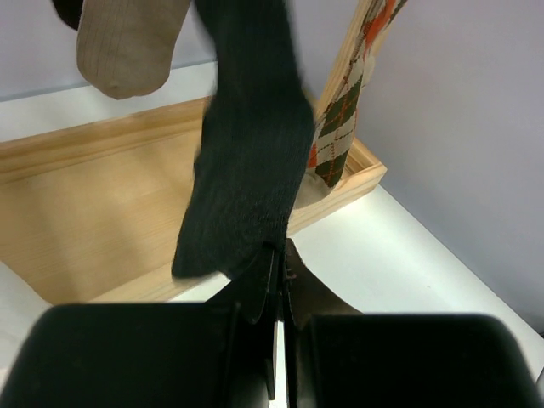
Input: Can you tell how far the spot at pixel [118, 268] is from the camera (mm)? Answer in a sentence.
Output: The distance from the camera to the spot at pixel [118, 268] is 355 mm.
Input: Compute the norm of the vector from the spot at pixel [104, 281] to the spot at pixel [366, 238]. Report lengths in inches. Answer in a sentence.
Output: Measured point to point, the spot at pixel [104, 281] and the spot at pixel [366, 238] are 13.0 in apart.
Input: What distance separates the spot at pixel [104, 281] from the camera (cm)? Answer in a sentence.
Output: Seen from the camera, the spot at pixel [104, 281] lies at a depth of 34.3 cm.
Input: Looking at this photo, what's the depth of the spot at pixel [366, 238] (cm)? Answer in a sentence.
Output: The distance from the camera to the spot at pixel [366, 238] is 46.5 cm.
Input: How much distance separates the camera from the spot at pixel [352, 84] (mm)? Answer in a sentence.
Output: Relative to the camera, the spot at pixel [352, 84] sits at a depth of 217 mm.
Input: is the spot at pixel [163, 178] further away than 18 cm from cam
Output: yes
